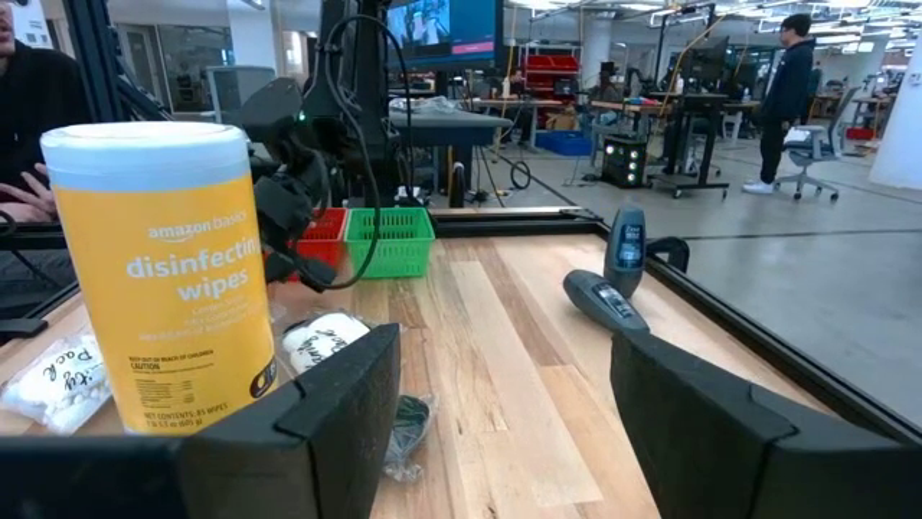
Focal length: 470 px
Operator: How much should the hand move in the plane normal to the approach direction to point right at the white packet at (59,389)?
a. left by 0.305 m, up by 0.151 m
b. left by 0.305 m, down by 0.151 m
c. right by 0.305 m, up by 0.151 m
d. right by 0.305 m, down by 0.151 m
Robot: b
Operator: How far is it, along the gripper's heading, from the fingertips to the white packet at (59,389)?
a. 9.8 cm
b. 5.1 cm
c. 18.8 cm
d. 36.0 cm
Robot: c
